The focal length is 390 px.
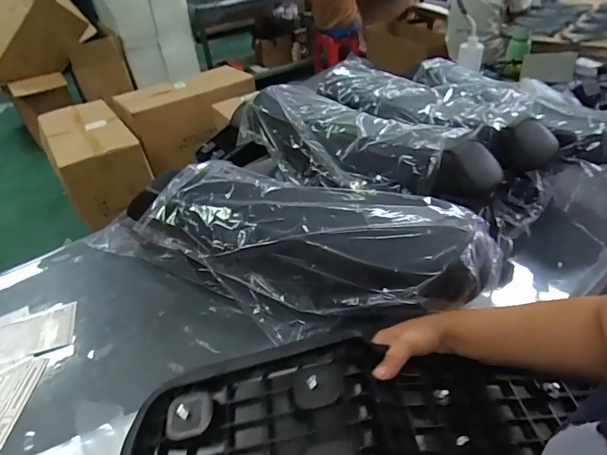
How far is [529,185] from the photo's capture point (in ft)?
2.528

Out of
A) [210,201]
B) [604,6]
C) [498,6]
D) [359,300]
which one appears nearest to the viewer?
[359,300]

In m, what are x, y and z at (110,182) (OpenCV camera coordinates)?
(-0.881, -0.206, 1.800)

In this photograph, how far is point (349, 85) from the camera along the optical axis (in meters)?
0.987

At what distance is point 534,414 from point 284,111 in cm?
72.2

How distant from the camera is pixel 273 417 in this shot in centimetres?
41.4

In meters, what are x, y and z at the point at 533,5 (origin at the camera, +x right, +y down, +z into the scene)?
(1.111, -1.073, 1.882)

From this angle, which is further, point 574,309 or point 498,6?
point 498,6

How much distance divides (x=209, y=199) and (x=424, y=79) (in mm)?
678

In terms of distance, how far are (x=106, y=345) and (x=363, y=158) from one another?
0.538 metres

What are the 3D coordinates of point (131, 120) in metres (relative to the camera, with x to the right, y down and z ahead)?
(-1.003, -0.623, 2.297)

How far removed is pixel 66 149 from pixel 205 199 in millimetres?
1516

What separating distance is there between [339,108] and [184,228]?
456 mm

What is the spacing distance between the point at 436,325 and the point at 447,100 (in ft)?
1.767

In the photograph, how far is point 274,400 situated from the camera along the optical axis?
42.5 centimetres

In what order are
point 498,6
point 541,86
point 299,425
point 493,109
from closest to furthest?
point 299,425, point 493,109, point 541,86, point 498,6

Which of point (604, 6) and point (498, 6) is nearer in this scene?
point (604, 6)

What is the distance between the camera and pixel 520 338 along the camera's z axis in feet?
1.447

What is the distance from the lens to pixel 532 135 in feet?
2.336

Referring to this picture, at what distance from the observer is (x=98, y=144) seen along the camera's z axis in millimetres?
1871

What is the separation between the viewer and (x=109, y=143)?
1898mm

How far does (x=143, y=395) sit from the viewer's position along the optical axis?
0.584 meters

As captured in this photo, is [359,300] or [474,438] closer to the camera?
[474,438]
